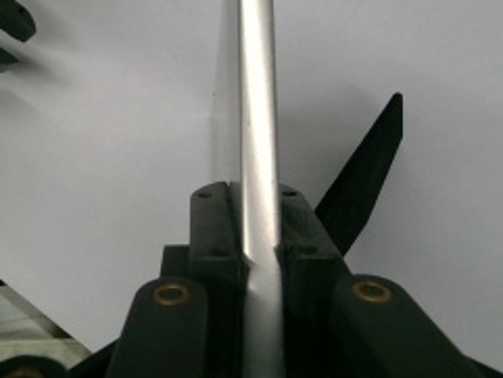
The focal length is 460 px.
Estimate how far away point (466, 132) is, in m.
0.221
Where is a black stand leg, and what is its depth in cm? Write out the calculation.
Position in the image: (366, 172)
Edges: (349, 159), (382, 180)
Size in pixels = √((382 − 349)² + (180 − 159)²) = 39 px
True size ≈ 1.9 cm
Distance = focal length × true size ÷ size in pixels = 460 × 1.9 ÷ 39 = 22.4 cm
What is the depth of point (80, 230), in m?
0.247
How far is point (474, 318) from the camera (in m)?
0.206
